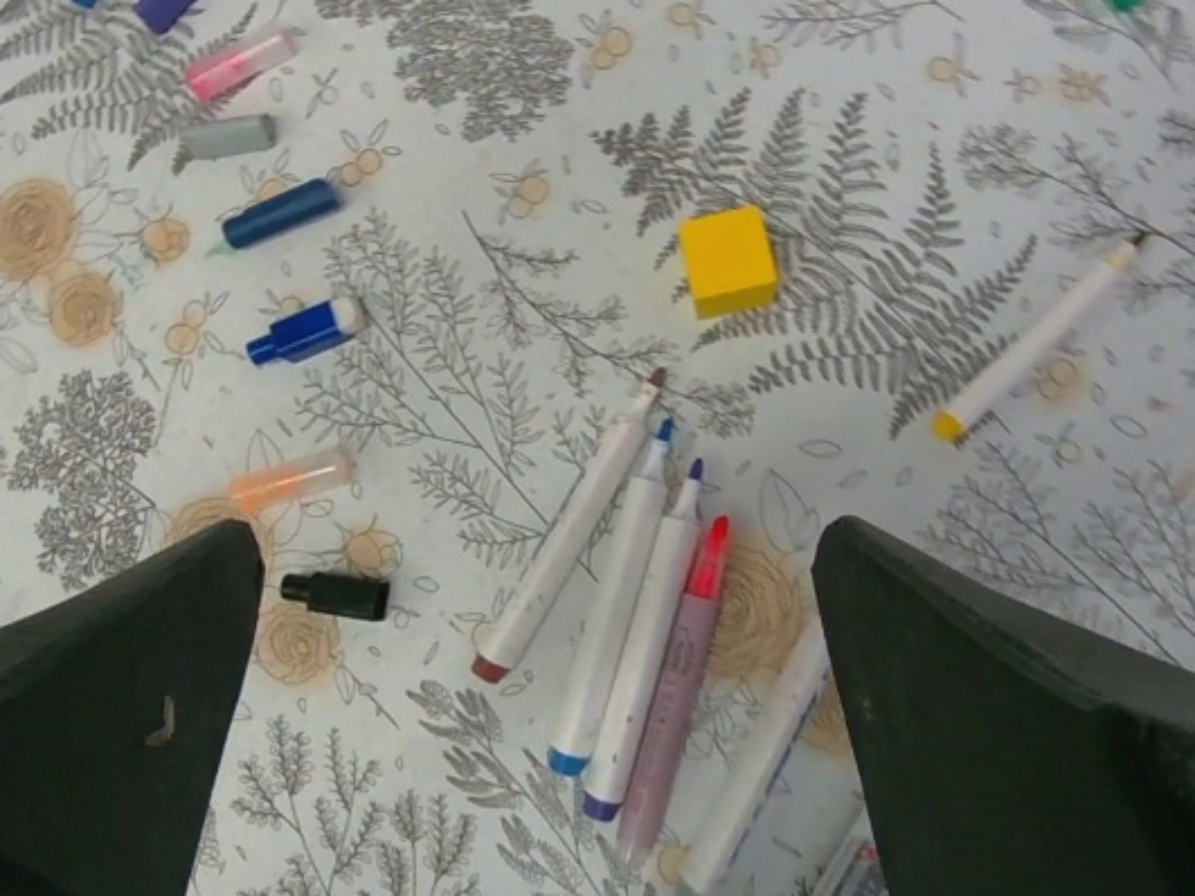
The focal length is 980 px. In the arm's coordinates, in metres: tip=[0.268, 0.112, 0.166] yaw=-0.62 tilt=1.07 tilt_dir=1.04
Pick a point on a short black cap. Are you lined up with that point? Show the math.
Short black cap: at (343, 595)
Going straight down, the gripper lands at: (622, 574)
Offset right in the image ~ -0.089 m
Offset up in the image ~ -0.006 m
Image right, in the arm's axes = (cos(yaw), sin(yaw)) = (cos(-0.62), sin(-0.62)) = (0.814, -0.581)
Image up, in the arm's axes = (-sin(yaw), cos(yaw)) = (0.581, 0.814)
Move = offset right * image right + offset up * image up = -0.089 * (0.814, -0.581) + (-0.006) * (0.581, 0.814) = (-0.076, 0.047) m
Goal = tip + move = (0.268, 0.112) + (-0.076, 0.047) = (0.192, 0.159) m
Length of the move = sqrt((-0.076)**2 + 0.047**2) = 0.089 m
Lined up (within 0.02 m)? 0.089 >= 0.02, so no
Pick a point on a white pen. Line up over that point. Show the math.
White pen: at (514, 629)
Going straight down, the gripper lands at: (622, 574)
Offset right in the image ~ -0.034 m
Offset up in the image ~ -0.016 m
Image right, in the arm's axes = (cos(yaw), sin(yaw)) = (cos(-0.62), sin(-0.62)) = (0.814, -0.581)
Image up, in the arm's axes = (-sin(yaw), cos(yaw)) = (0.581, 0.814)
Move = offset right * image right + offset up * image up = -0.034 * (0.814, -0.581) + (-0.016) * (0.581, 0.814) = (-0.037, 0.007) m
Goal = tip + move = (0.268, 0.112) + (-0.037, 0.007) = (0.231, 0.119) m
Length of the move = sqrt((-0.037)**2 + 0.007**2) = 0.038 m
Lined up before moving (within 0.02 m)? 0.038 >= 0.02, so no
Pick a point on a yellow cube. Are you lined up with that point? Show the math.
Yellow cube: at (719, 239)
Going straight down, the gripper lands at: (622, 574)
Offset right in the image ~ 0.032 m
Offset up in the image ~ 0.099 m
Image right, in the arm's axes = (cos(yaw), sin(yaw)) = (cos(-0.62), sin(-0.62)) = (0.814, -0.581)
Image up, in the arm's axes = (-sin(yaw), cos(yaw)) = (0.581, 0.814)
Move = offset right * image right + offset up * image up = 0.032 * (0.814, -0.581) + 0.099 * (0.581, 0.814) = (0.084, 0.062) m
Goal = tip + move = (0.268, 0.112) + (0.084, 0.062) = (0.352, 0.174) m
Length of the move = sqrt(0.084**2 + 0.062**2) = 0.104 m
Lined up (within 0.02 m)? 0.104 >= 0.02, so no
